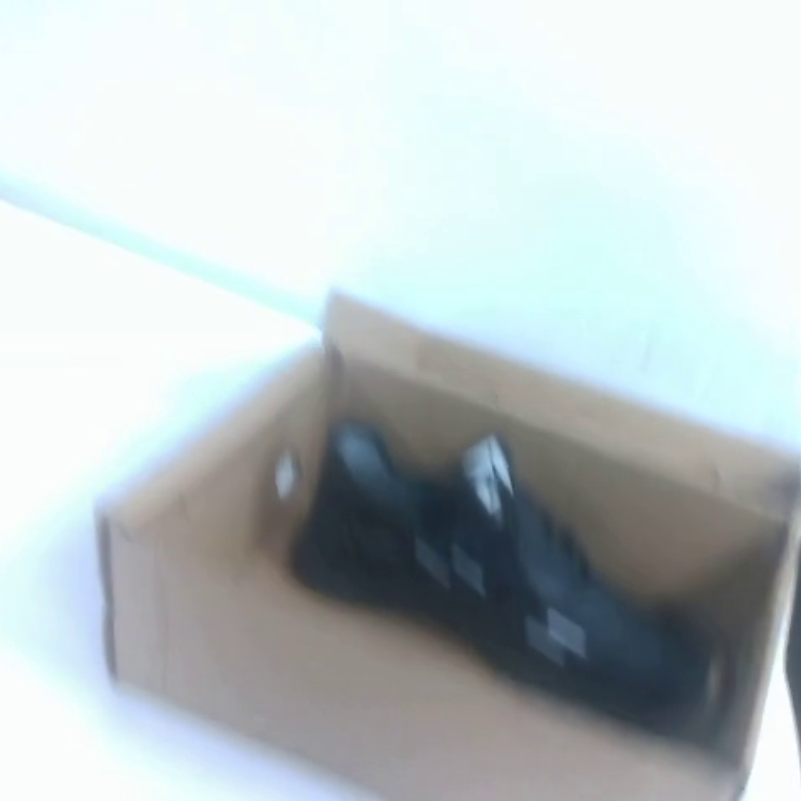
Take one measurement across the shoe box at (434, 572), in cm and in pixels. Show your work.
Real size: about 31.7 cm
Opposite edges: (150, 474), (765, 687)
Size in pixels = sqrt((765 - 150)^2 + (687 - 474)^2) = 651 px
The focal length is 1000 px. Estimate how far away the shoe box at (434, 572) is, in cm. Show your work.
Depth = focal length * real size / size in pixels = 1000 * 31.7 / 651 = 48.7 cm
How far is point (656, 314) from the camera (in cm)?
75.4
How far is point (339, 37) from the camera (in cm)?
73.4
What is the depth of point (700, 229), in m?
0.70
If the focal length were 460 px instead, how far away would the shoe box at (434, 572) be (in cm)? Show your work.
Depth = focal length * real size / size in pixels = 460 * 31.7 / 651 = 22.4 cm
